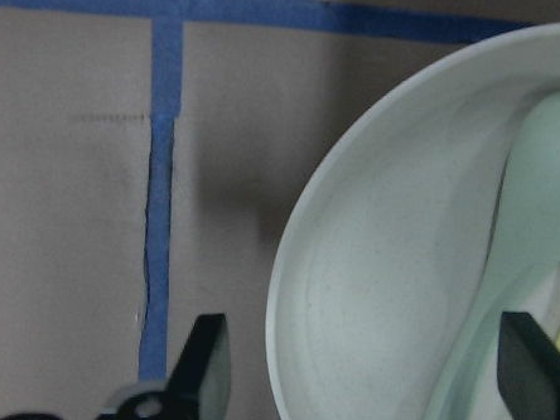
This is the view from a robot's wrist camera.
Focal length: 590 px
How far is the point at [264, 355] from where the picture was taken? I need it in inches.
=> 9.0 in
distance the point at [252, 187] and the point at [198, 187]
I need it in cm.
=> 1.9 cm
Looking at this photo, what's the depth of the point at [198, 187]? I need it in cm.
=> 21.0 cm
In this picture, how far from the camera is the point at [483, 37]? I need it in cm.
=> 19.8 cm
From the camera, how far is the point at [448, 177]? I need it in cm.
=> 21.0 cm
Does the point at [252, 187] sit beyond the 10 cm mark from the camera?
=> yes
